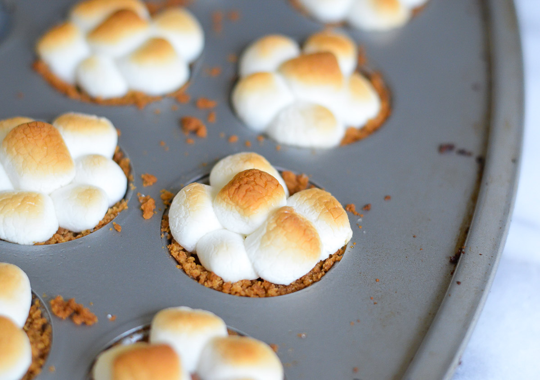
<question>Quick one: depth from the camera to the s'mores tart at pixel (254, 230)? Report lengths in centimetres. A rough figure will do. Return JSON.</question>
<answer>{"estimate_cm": 19}</answer>
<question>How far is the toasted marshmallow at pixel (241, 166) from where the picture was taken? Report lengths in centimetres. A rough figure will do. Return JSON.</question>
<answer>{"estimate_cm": 20}</answer>
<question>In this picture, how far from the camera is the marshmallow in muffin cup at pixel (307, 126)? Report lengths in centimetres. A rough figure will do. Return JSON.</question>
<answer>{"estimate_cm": 22}</answer>
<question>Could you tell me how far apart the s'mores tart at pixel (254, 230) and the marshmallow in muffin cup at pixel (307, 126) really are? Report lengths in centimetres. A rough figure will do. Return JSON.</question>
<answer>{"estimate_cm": 4}</answer>
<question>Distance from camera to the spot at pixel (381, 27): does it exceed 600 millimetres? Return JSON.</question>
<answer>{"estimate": false}</answer>
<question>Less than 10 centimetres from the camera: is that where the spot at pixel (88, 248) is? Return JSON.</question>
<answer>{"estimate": false}</answer>
